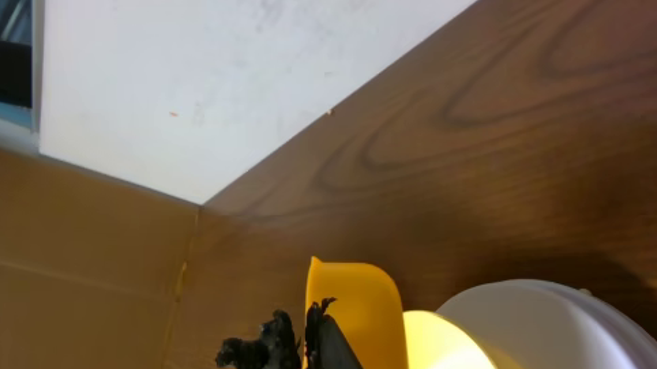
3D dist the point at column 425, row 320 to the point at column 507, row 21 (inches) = 10
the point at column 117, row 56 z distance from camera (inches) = 21
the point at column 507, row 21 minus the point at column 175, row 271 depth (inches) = -22
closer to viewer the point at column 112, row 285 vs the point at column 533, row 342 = point at column 533, row 342
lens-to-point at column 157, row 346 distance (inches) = 34
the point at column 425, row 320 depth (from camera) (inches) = 9
